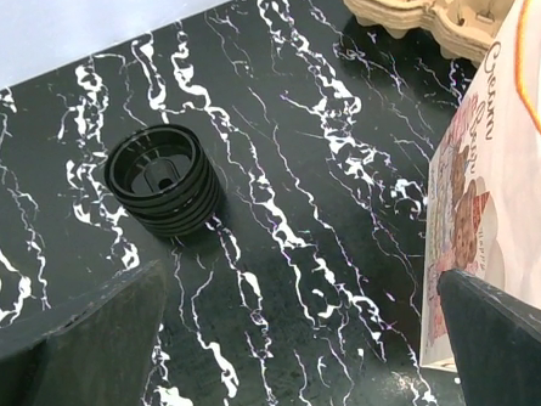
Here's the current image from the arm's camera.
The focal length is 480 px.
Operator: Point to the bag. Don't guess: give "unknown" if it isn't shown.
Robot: <503, 164>
